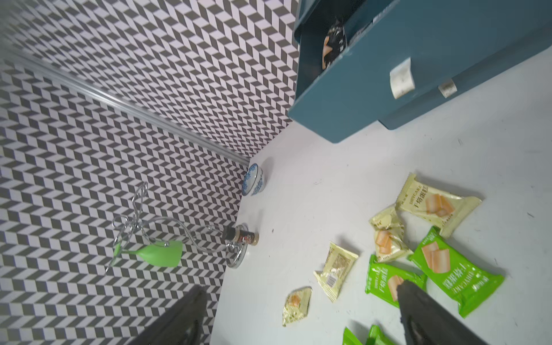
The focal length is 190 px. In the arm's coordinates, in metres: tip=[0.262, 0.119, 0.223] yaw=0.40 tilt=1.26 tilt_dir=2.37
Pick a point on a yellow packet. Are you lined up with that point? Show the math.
Yellow packet: at (441, 207)
Where the gripper would land if lowered vertically: (448, 309)
Gap right in the picture ~ 0.036 m (measured parallel to the ground, though from here the point appears left of the landing spot)
Gap up in the picture ~ 0.096 m
Picture right, in the arm's axes = (cos(yaw), sin(yaw)) = (cos(0.40), sin(0.40)) = (0.921, 0.389)
Picture up, in the arm's axes = (-sin(yaw), cos(yaw)) = (-0.389, 0.921)
Move = gap right * picture right + gap up * picture up = 0.036 * (0.921, 0.389) + 0.096 * (-0.389, 0.921) = (-0.004, 0.102) m
Goal = tip + move = (0.262, 0.119) + (-0.004, 0.102) = (0.258, 0.221) m
Length of the move = sqrt((-0.004)**2 + 0.102**2) = 0.102 m
Lined up (within 0.02 m)? 0.102 >= 0.02, so no
